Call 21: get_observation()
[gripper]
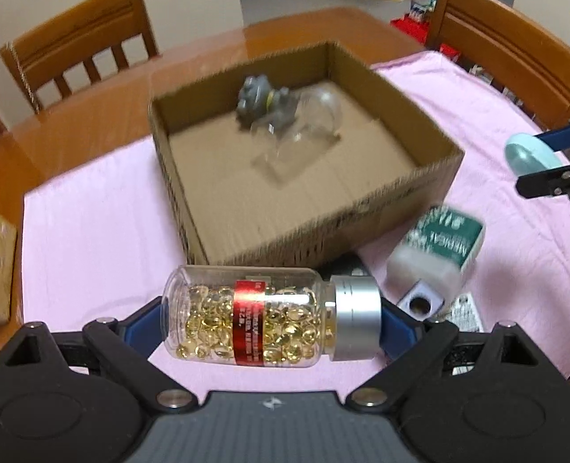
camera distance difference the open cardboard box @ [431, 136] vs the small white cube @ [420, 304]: 2.5 in
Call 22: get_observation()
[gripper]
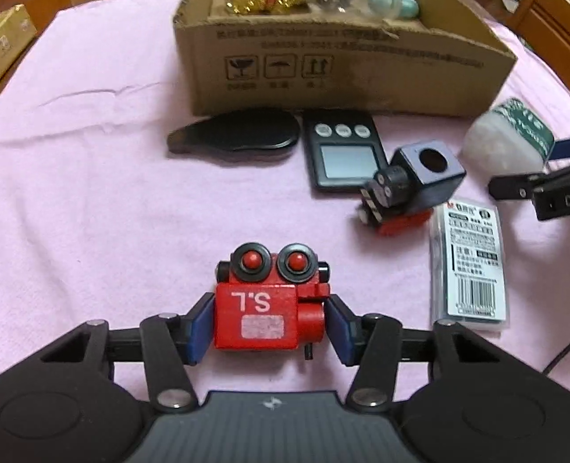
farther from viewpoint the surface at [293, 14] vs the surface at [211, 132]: the surface at [293, 14]
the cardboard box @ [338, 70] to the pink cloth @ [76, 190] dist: 7.5 in
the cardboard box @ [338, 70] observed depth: 7.7 in
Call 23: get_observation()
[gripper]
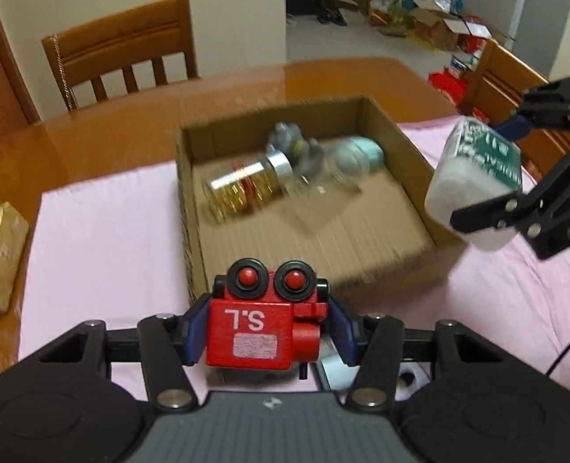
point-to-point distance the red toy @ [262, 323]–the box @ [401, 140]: 12.0 in
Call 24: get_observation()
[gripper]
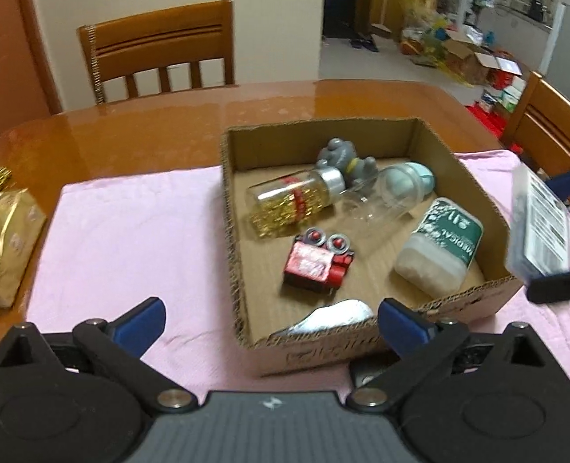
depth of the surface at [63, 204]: 14.1 in
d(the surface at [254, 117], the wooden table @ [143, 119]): 7.4 in
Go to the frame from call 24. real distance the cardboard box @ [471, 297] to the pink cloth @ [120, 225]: 13.8 in
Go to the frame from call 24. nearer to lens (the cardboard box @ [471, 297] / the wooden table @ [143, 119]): the cardboard box
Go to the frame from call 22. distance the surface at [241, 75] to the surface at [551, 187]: 8.0 in
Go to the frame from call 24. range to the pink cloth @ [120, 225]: 13.4 in
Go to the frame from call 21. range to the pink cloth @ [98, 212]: 13.6 in
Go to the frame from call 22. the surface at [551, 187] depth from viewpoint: 5.8 in
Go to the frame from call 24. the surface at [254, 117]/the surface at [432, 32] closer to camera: the surface at [254, 117]
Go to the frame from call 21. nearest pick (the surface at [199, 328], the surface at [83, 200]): the surface at [199, 328]
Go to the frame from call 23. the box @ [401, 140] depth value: 14.0 in
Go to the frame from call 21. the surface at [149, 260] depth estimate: 12.2 in
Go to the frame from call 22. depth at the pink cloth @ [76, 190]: 7.3 in
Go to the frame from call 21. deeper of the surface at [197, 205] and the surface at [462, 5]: the surface at [462, 5]
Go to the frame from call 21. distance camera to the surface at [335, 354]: 4.7 in
